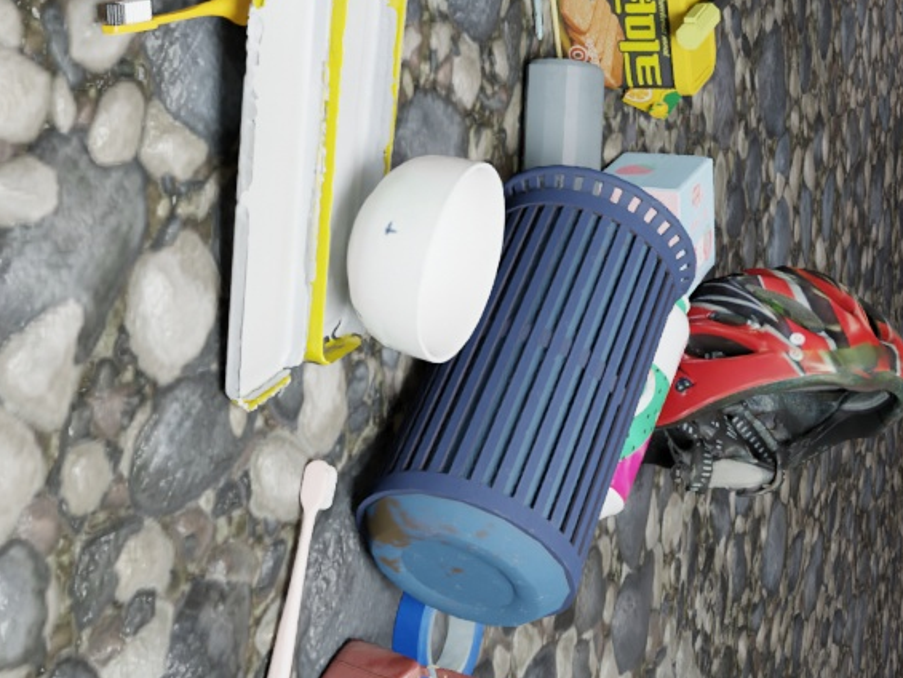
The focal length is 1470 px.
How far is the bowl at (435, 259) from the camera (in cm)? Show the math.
Endpoints: (427, 155), (427, 362)
True span ≈ 10.6 cm
Apparent span = 362 - 155 = 207 px
Distance = focal length × true span / apparent span = 1470 × 10.6 / 207 = 75.3 cm
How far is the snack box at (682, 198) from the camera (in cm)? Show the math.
Endpoints: (620, 155), (706, 276)
True span ≈ 11.7 cm
Apparent span = √((706 - 620)² + (276 - 155)²) = 148 px
Distance = focal length × true span / apparent span = 1470 × 11.7 / 148 = 116.2 cm
